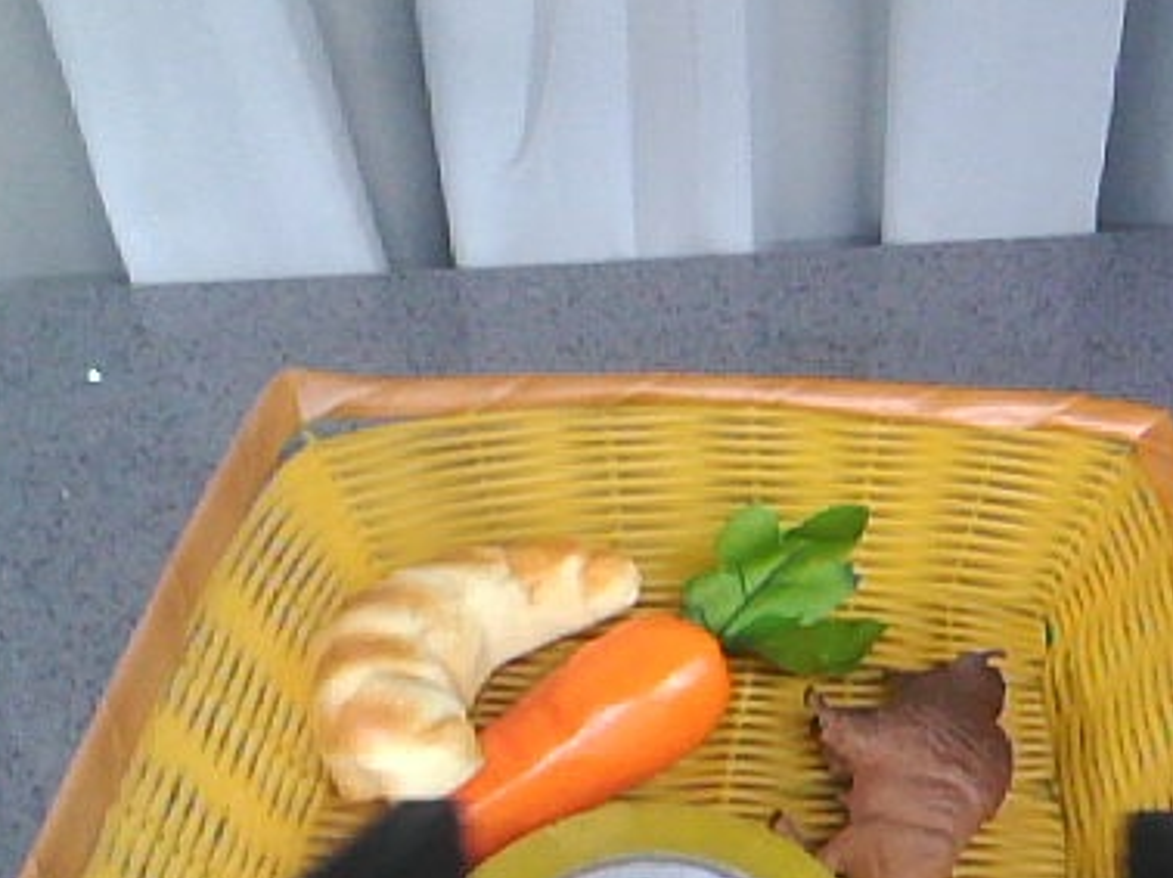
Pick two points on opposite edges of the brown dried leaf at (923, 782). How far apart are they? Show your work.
Real size: about 4.7 cm
Endpoints: (842, 786), (1012, 778)
Size in pixels = sqrt((1012 - 842)^2 + (786 - 778)^2) = 170 px
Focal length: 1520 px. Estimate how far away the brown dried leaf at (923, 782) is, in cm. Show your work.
Distance from the camera = focal length * real size / size in pixels = 1520 * 4.7 / 170 = 42.0 cm
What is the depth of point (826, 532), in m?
0.452
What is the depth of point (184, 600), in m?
0.410
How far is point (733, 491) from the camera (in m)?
0.486
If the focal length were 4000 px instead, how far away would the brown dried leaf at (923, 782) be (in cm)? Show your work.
Distance from the camera = focal length * real size / size in pixels = 4000 * 4.7 / 170 = 110.6 cm
